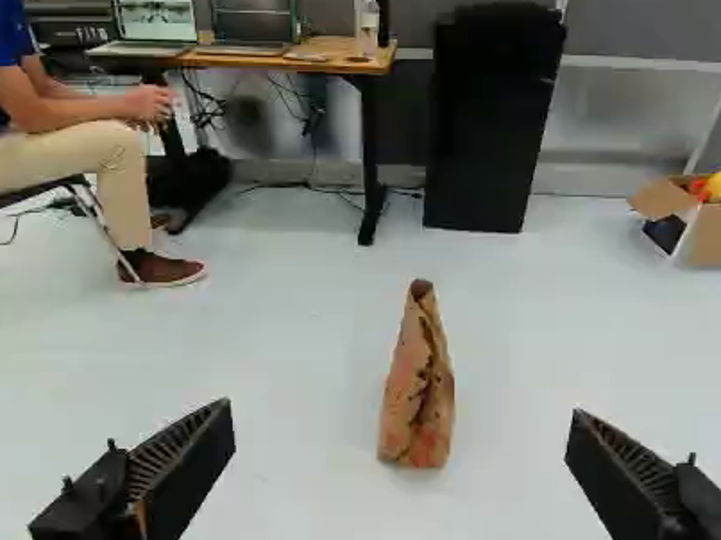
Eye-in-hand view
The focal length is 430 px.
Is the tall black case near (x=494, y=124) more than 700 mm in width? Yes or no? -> No.
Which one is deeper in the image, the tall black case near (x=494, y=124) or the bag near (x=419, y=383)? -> The tall black case.
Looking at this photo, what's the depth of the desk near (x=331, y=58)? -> 140.5 cm.
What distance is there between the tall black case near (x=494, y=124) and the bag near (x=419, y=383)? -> 120.4 cm.
